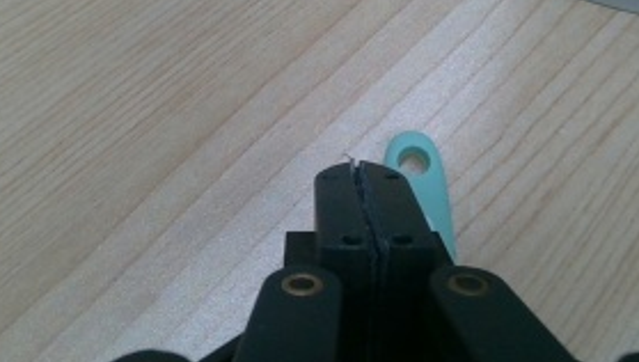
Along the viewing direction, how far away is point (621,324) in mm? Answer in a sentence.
Relative to the camera, point (621,324) sits at a depth of 115 millimeters.

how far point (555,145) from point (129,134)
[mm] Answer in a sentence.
The 3D distance between point (555,145) and point (129,134) comes to 112 millimeters.

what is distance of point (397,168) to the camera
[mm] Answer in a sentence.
Along the camera's viewing axis, point (397,168) is 127 millimeters out.

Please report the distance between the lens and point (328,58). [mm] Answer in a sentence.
Seen from the camera, point (328,58) lies at a depth of 138 millimeters.

